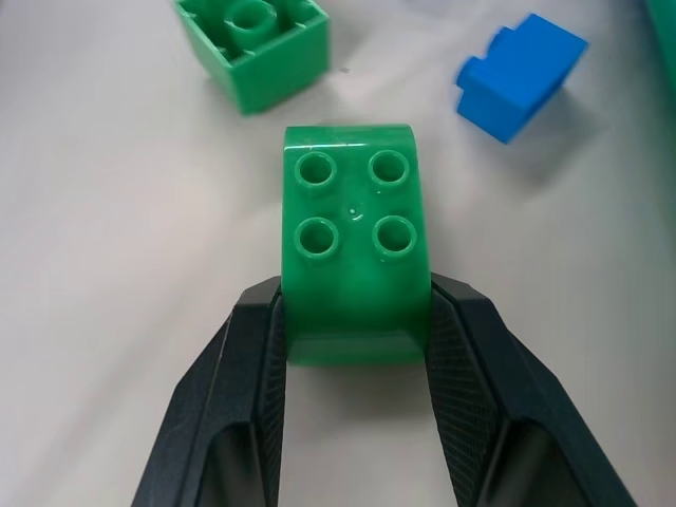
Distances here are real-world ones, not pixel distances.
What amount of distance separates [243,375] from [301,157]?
0.154 ft

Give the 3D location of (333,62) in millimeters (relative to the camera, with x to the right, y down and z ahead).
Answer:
(0, -63, 139)

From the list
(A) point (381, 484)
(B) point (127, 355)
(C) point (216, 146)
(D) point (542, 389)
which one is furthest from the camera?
(C) point (216, 146)

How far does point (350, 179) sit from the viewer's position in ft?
0.294

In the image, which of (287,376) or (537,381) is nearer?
(537,381)

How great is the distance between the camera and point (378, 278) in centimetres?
8.2

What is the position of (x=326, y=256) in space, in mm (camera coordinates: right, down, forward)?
(-1, 1, 82)

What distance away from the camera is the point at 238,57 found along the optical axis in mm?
122

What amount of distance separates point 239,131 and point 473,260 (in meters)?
0.081

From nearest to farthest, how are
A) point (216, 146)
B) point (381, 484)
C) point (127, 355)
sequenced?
1. point (381, 484)
2. point (127, 355)
3. point (216, 146)

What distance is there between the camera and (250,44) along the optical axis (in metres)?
0.115

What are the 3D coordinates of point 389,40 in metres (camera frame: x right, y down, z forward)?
(0.020, -0.072, 0.142)

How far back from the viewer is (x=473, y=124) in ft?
0.420

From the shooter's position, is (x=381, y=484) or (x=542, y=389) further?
(x=381, y=484)

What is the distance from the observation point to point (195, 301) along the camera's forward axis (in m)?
0.109

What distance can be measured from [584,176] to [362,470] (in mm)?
101

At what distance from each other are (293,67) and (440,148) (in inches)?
1.95

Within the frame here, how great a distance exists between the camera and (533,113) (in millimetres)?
124

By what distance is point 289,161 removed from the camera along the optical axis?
0.092 meters

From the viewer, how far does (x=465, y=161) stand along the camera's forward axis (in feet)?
0.403

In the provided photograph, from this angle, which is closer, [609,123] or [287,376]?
[287,376]

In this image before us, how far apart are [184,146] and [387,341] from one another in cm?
9.0

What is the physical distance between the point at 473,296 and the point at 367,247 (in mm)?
22
